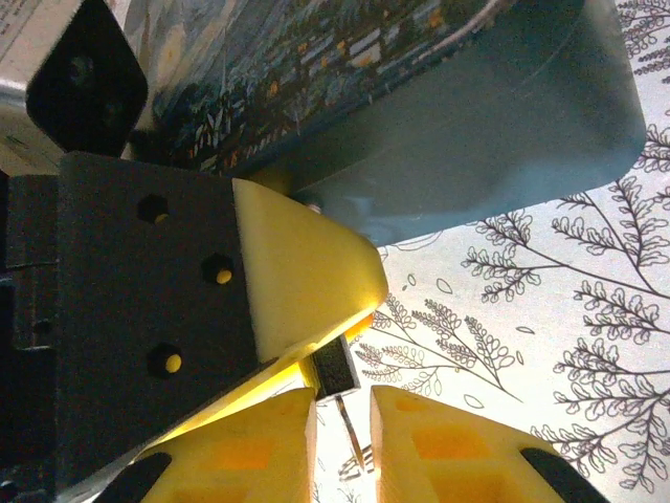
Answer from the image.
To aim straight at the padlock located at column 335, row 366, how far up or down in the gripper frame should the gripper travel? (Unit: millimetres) I'd say 9 millimetres up.
